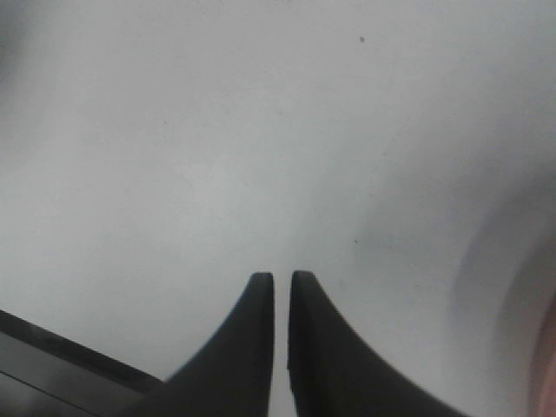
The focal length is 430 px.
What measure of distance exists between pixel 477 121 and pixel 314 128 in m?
0.080

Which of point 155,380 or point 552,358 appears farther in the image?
point 155,380

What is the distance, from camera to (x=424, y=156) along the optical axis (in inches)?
8.60

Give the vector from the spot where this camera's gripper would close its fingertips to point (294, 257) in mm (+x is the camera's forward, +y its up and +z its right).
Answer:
(111, -4, 9)

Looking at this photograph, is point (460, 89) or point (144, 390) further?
point (144, 390)

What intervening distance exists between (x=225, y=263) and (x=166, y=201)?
47 millimetres

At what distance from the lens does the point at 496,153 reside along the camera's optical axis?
21.4 centimetres

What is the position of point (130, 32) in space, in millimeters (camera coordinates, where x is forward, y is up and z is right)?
(238, 87, -80)

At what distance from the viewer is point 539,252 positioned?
21.3 centimetres

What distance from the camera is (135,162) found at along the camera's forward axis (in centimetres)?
24.1

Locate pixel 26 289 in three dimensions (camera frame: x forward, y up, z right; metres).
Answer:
(0.256, -0.057, -0.147)

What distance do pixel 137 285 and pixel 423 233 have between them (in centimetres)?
15.8

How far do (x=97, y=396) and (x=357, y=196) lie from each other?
0.605 ft

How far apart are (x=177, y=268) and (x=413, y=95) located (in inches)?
6.10

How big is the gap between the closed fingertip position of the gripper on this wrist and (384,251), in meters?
0.117

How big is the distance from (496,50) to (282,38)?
0.343ft

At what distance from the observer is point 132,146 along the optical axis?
0.791ft

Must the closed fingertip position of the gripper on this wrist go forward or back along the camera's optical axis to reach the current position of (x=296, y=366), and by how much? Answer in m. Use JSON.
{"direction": "back", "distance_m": 0.022}

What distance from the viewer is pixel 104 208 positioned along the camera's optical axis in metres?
0.245

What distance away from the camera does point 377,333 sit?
0.743ft

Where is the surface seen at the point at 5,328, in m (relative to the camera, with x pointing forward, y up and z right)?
(0.258, -0.081, -0.160)

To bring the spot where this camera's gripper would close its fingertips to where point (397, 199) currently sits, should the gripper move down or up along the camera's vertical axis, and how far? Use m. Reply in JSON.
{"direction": "up", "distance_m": 0.027}

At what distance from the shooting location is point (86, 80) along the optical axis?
24.4 cm

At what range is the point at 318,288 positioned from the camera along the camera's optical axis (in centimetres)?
10.8

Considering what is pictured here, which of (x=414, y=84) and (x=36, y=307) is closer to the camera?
(x=414, y=84)
